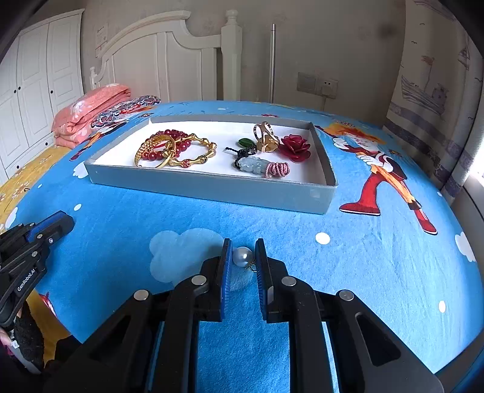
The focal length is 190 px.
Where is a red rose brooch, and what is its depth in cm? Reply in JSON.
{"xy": [295, 147], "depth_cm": 21.7}
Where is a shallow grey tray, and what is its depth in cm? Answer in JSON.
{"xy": [211, 188], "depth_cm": 16.0}
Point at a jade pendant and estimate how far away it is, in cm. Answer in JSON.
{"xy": [252, 165], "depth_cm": 19.5}
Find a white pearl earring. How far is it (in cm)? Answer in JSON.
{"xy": [244, 256], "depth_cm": 11.7}
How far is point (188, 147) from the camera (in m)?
0.251
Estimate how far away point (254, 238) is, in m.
0.140
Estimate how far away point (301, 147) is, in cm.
21.7
